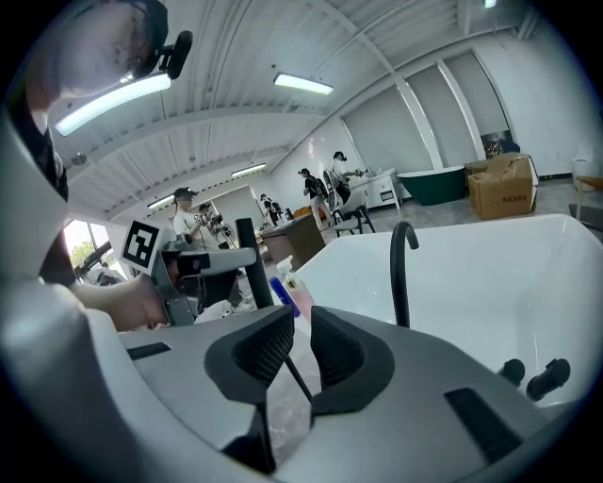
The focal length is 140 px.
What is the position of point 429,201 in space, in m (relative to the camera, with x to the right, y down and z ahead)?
(2.291, -0.629, 2.010)

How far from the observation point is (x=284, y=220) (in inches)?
65.57

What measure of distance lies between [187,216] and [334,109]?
3.734 m

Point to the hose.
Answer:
(299,381)

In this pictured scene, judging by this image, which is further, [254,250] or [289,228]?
[289,228]

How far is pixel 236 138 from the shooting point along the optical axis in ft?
8.798

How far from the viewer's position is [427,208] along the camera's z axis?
200.4 cm

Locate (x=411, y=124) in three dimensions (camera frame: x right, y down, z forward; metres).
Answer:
(2.224, -2.249, 2.002)

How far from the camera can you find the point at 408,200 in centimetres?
273.5

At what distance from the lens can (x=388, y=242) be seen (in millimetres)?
785

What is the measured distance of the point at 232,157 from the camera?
344.1 centimetres

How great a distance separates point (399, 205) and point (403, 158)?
3.435 ft

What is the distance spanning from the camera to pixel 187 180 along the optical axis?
289.2cm

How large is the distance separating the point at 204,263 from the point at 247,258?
5.3 cm

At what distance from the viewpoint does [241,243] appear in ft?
0.630

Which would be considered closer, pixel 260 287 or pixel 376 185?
pixel 260 287

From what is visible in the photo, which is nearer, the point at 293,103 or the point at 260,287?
the point at 260,287

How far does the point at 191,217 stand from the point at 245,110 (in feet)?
6.345
